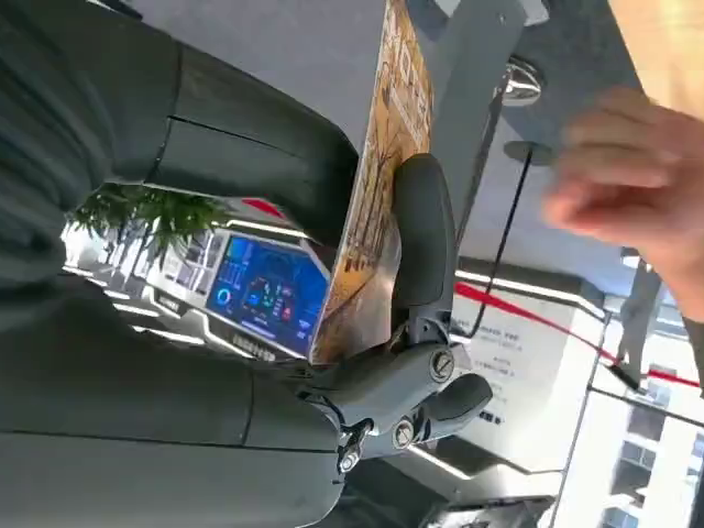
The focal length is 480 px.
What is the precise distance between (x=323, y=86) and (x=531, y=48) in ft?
3.97

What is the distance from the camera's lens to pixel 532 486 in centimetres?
431.4

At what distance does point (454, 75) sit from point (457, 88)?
0.116ft

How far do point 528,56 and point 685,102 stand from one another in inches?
54.65

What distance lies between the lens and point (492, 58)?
1363 mm

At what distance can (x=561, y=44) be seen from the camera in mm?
1535

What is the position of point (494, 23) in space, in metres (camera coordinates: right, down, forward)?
(0.413, -0.696, 1.342)

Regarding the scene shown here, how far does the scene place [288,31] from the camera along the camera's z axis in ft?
6.85

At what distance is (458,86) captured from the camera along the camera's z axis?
1307mm

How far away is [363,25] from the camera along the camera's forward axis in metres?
1.85

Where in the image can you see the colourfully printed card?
[371, 210]

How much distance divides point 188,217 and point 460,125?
1.85 metres

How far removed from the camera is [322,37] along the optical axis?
6.694 feet

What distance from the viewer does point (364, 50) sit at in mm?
2029

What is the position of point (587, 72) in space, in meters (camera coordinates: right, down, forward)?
(0.843, -0.688, 1.629)
